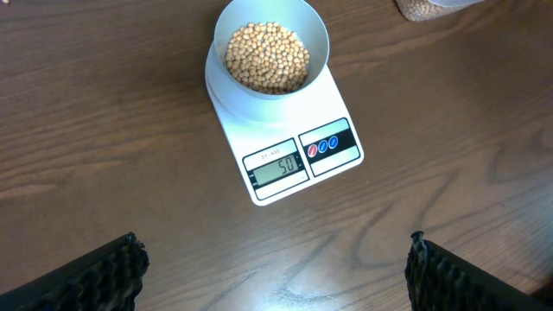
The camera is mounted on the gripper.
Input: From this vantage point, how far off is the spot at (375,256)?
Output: 35.6 centimeters
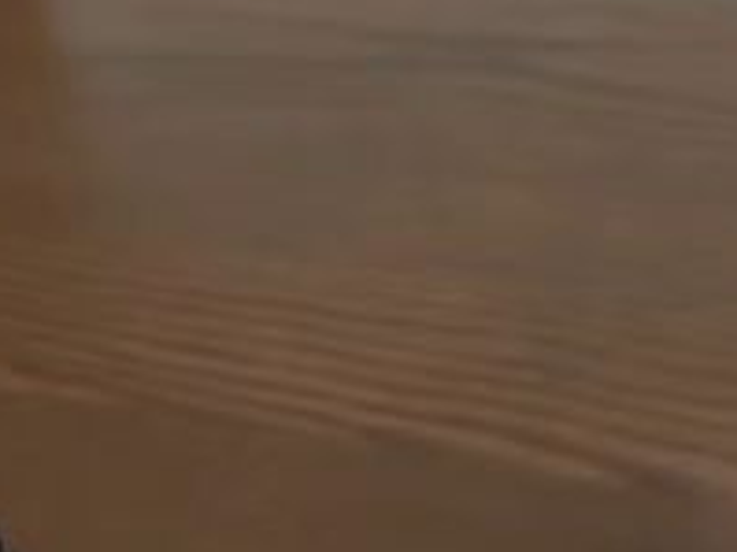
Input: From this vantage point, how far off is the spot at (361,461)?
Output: 34.5 centimeters
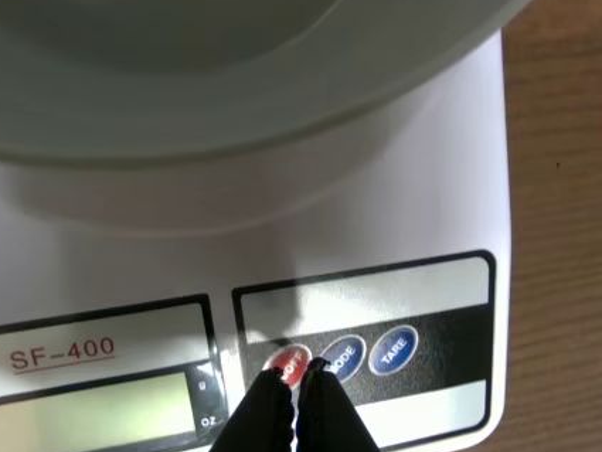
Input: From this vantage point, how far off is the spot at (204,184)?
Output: 10.0 centimeters
